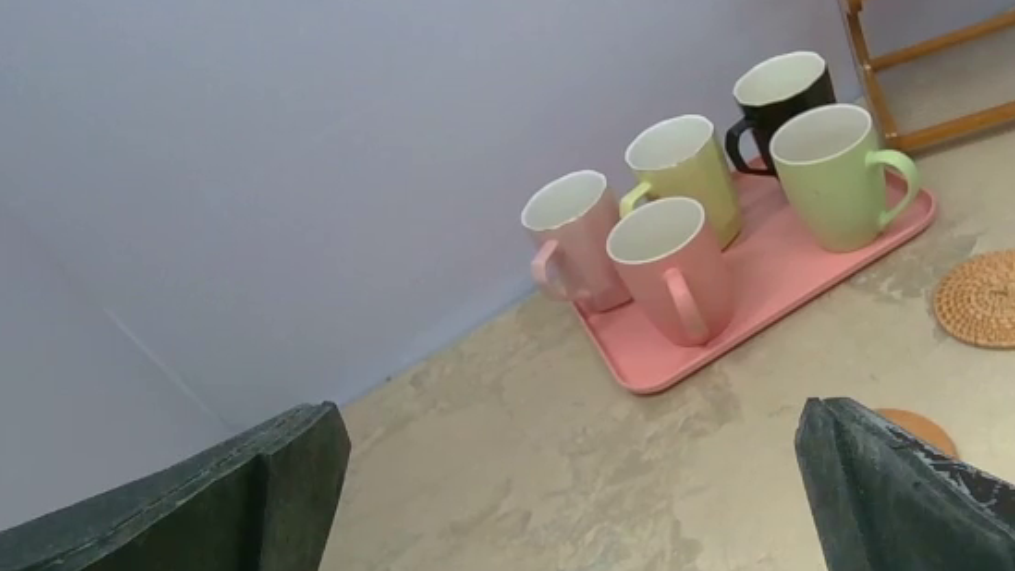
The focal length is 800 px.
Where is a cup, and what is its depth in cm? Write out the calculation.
Pixel: (831, 161)
Edge pixels: (801, 114), (883, 228)
Size in pixels = sqrt((883 - 801)^2 + (228 - 114)^2) = 140 px
True size ≈ 11.5 cm
Depth = focal length * true size / size in pixels = 800 * 11.5 / 140 = 65.7 cm
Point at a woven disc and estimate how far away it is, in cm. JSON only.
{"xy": [1010, 300], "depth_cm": 55.5}
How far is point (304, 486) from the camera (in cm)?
13.0
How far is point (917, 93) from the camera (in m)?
0.802
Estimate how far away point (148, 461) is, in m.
0.645
